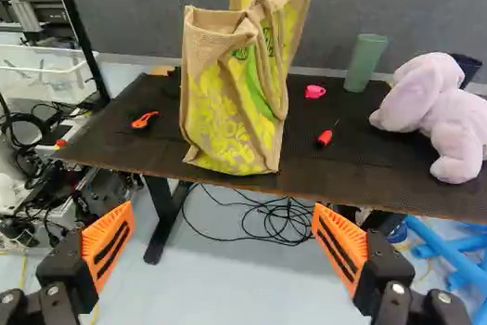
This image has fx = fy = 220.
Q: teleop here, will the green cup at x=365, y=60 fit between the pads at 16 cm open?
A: Yes.
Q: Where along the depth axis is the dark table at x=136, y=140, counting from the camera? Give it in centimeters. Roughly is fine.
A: Approx. 58 cm.
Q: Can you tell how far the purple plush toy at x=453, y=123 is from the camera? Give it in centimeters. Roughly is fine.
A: Approx. 46 cm.
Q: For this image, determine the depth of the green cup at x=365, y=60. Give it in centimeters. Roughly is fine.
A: Approx. 71 cm.
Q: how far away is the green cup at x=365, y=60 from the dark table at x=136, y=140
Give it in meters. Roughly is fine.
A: Approx. 0.74 m.
